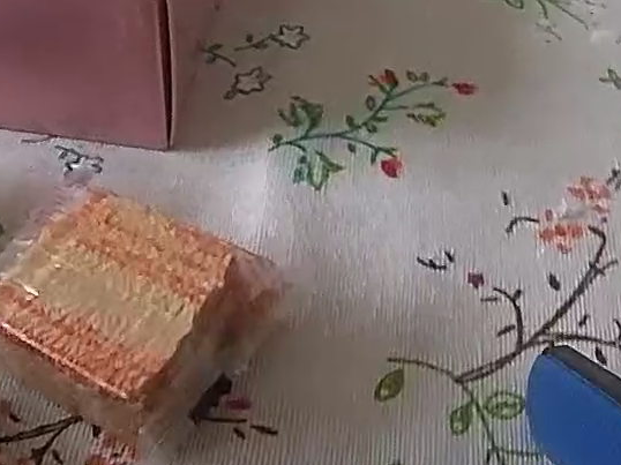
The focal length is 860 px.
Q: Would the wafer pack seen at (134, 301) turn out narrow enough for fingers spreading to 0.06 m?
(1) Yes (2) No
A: 1
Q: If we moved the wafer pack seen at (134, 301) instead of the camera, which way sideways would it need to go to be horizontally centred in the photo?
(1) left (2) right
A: 2
